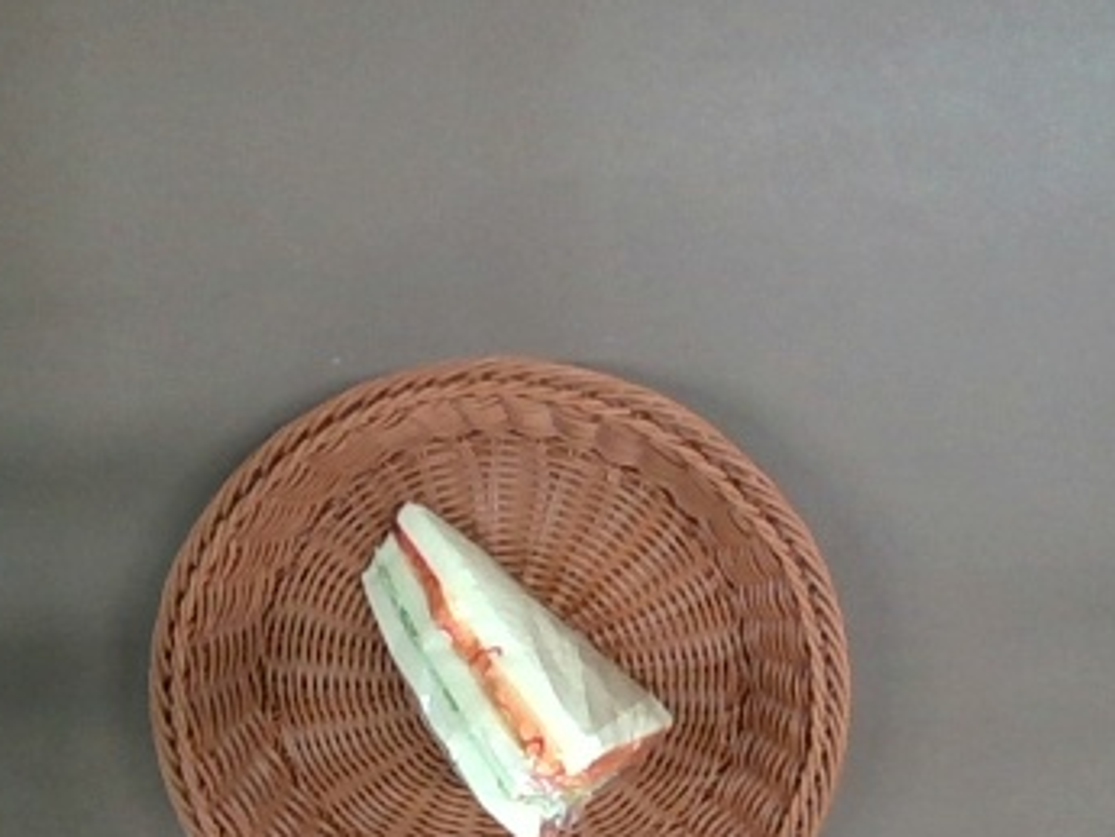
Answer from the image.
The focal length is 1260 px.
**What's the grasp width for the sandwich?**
I'd put it at 6.5 centimetres.

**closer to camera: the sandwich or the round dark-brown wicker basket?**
It looks like the sandwich is nearer.

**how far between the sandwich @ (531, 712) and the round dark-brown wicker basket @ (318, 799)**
It comes to 15.7 centimetres.

